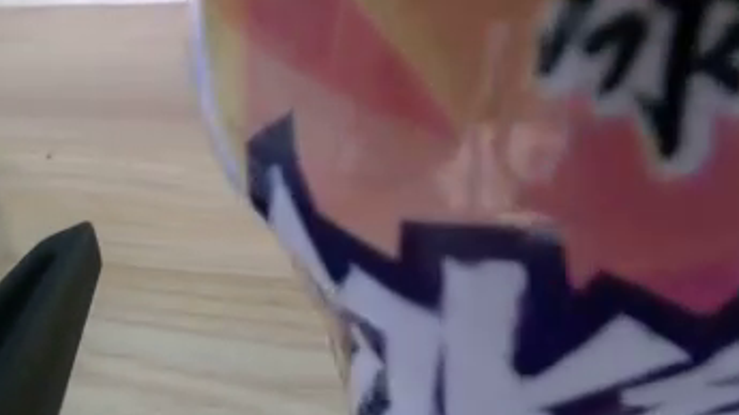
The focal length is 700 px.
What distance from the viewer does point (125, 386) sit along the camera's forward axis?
173 millimetres

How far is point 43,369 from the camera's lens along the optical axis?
0.09m

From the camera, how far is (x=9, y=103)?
0.978ft

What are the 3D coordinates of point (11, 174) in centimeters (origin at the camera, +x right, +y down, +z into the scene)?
(-13.6, -1.3, 26.0)

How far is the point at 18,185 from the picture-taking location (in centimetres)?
25.4

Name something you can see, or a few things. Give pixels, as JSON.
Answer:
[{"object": "bottle", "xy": [607, 272]}]

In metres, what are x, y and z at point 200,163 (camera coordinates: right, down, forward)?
(-0.059, -0.015, 0.245)

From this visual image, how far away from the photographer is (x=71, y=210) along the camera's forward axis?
0.23 m

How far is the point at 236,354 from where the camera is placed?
0.18 meters

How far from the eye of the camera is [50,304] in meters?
0.10

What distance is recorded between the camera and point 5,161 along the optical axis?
267 mm
